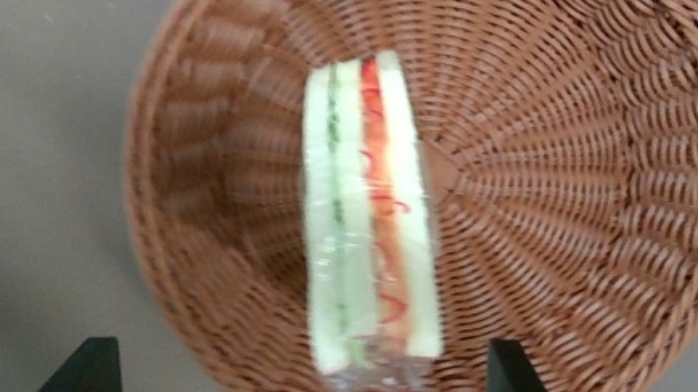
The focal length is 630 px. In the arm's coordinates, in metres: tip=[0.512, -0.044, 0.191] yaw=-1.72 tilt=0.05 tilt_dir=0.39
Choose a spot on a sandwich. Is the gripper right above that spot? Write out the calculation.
Sandwich: pixel (372, 224)
Spot straight below the gripper: (329, 255)
Gap right in the image: about 0.018 m
Gap up in the image: about 0.011 m
Image right, in the arm's axes = (cos(yaw), sin(yaw)) = (cos(-1.72), sin(-1.72)) = (-0.149, -0.989)
Image up, in the arm's axes = (-sin(yaw), cos(yaw)) = (0.989, -0.149)
Move = gap right * image right + gap up * image up = 0.018 * (-0.149, -0.989) + 0.011 * (0.989, -0.149) = (0.008, -0.019) m
Target = tip + move = (0.512, -0.044) + (0.008, -0.019) = (0.520, -0.063) m
Distance to move = sqrt(0.008^2 + (-0.019)^2) = 0.021 m
Lined up (within 0.02 m)? 0.021 >= 0.02, so no
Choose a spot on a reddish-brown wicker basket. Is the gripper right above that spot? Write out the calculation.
Reddish-brown wicker basket: pixel (594, 79)
Spot straight below the gripper: (329, 255)
Gap right in the image: about 0.133 m
Gap up in the image: about 0.068 m
Image right, in the arm's axes = (cos(yaw), sin(yaw)) = (cos(-1.72), sin(-1.72)) = (-0.149, -0.989)
Image up, in the arm's axes = (-sin(yaw), cos(yaw)) = (0.989, -0.149)
Move = gap right * image right + gap up * image up = 0.133 * (-0.149, -0.989) + 0.068 * (0.989, -0.149) = (0.047, -0.142) m
Target = tip + move = (0.512, -0.044) + (0.047, -0.142) = (0.559, -0.186) m
Distance to move = sqrt(0.047^2 + (-0.142)^2) = 0.150 m
Lined up (within 0.02 m)? 0.150 >= 0.02, so no
